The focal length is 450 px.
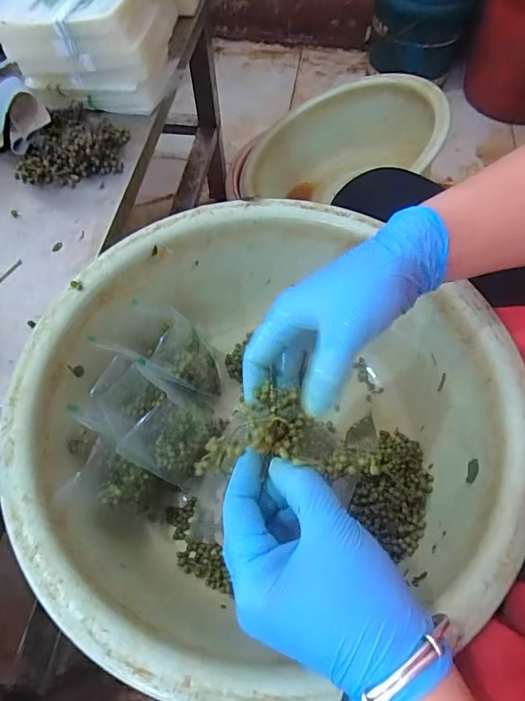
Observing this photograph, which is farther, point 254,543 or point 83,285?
point 83,285

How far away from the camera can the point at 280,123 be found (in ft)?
2.998

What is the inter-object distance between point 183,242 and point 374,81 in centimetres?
65.5

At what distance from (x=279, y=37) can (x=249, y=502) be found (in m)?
1.535

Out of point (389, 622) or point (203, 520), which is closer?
point (389, 622)

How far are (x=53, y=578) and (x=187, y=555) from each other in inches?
5.29

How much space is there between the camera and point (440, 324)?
40.0 centimetres

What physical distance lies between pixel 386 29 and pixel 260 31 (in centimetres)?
44.9

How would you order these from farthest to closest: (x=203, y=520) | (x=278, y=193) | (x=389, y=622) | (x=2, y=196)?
(x=278, y=193), (x=2, y=196), (x=203, y=520), (x=389, y=622)

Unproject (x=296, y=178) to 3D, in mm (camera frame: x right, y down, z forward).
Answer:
(76, -387, 995)

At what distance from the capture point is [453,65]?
3.850 ft

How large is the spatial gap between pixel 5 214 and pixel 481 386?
469 millimetres

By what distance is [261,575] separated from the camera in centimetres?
21.7

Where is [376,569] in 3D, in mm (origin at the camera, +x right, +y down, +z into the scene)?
(55, 106, 222)

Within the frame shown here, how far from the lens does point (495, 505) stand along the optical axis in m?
0.303

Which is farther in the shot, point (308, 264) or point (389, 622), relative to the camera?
point (308, 264)

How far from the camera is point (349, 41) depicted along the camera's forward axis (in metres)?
1.347

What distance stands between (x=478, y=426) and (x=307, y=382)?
0.178 metres

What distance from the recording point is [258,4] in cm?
129.8

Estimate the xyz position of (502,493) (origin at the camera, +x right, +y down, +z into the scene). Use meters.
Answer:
(0.161, 0.096, 0.305)

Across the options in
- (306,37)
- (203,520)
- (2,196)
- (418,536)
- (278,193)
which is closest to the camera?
(418,536)

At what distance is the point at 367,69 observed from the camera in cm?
127.0

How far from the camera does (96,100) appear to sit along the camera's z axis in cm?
51.0
